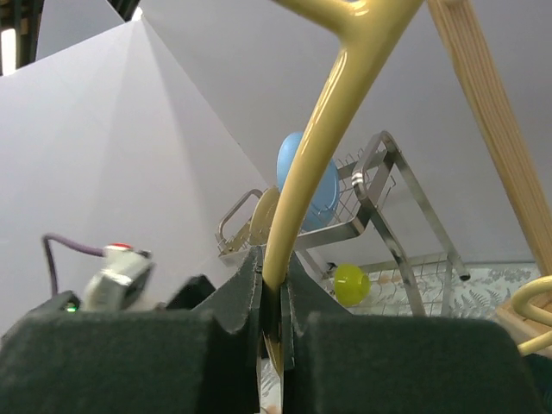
Give me the depth of pixel (x=138, y=275). I need it in cm.
Approximately 27.3 centimeters
How far back from the lens is pixel (x=332, y=210)? I need it in cm.
Approximately 66.6 centimeters
Is pixel (x=34, y=158) further back in the scene than pixel (x=463, y=60)?
Yes
